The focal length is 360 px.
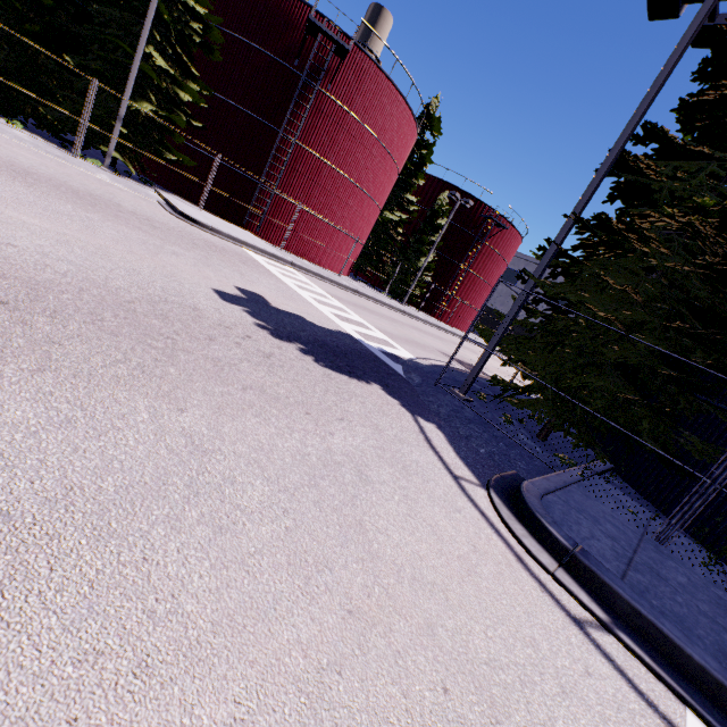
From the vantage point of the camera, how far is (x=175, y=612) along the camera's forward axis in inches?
77.7

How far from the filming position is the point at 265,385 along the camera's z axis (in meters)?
4.98

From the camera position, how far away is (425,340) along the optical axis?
61.0 ft

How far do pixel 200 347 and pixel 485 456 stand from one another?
5287 mm

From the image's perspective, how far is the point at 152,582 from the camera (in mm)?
2055

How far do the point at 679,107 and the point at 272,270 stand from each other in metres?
12.7

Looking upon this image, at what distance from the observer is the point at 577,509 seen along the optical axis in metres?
5.83

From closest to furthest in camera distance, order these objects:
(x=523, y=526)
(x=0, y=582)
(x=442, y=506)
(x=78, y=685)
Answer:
(x=78, y=685), (x=0, y=582), (x=442, y=506), (x=523, y=526)

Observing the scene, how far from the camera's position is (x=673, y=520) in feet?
20.4

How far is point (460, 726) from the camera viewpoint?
2.17 metres

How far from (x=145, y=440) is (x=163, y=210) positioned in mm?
14928

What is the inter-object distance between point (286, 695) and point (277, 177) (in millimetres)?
24675

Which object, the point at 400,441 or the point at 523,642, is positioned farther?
the point at 400,441

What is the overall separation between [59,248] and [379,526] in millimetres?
6501

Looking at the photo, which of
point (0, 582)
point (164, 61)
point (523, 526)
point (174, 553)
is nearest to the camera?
point (0, 582)

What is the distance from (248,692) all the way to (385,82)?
28145 mm

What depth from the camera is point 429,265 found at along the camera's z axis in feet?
111

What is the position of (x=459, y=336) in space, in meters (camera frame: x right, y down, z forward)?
(8.54, -2.38, 32.34)

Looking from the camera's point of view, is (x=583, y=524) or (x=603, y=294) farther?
(x=603, y=294)

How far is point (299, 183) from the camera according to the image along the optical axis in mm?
22781

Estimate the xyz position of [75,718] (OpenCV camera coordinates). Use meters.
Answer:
(-1.16, 1.43, 1.46)

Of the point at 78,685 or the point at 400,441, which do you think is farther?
the point at 400,441

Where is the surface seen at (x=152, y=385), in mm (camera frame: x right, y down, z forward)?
(-2160, 227, 3727)
